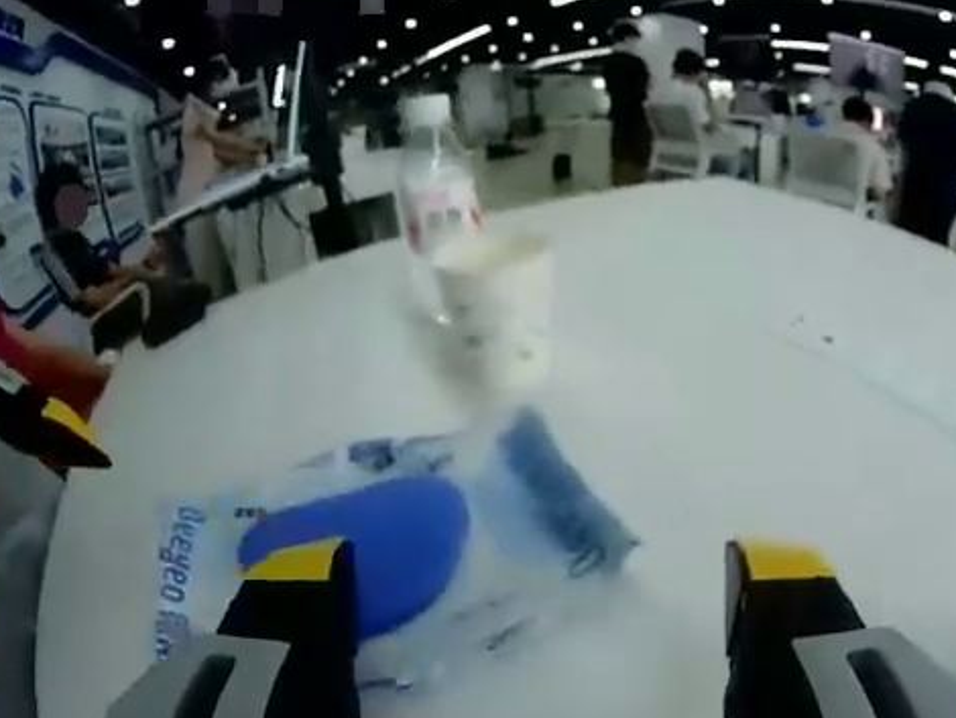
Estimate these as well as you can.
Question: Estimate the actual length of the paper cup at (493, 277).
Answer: 9.7 centimetres.

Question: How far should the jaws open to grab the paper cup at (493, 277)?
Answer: 5.9 centimetres.

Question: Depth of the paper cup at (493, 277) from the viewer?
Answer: 21.8 centimetres.

